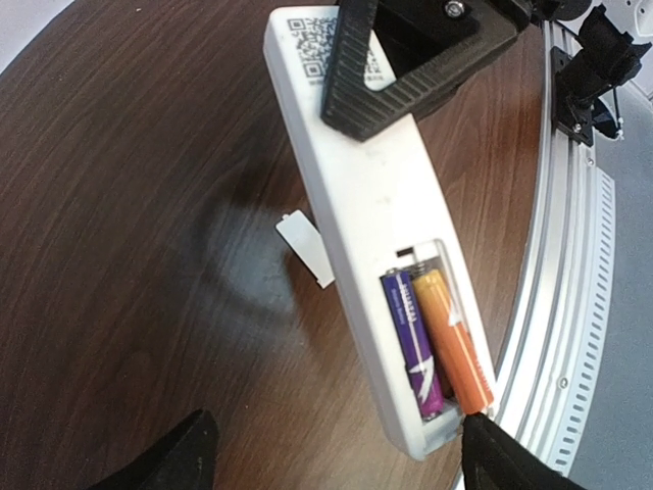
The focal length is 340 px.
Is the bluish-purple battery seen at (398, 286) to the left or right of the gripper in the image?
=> right
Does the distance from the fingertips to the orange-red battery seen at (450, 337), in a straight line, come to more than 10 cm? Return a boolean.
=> false
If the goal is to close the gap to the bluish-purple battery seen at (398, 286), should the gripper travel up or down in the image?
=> up
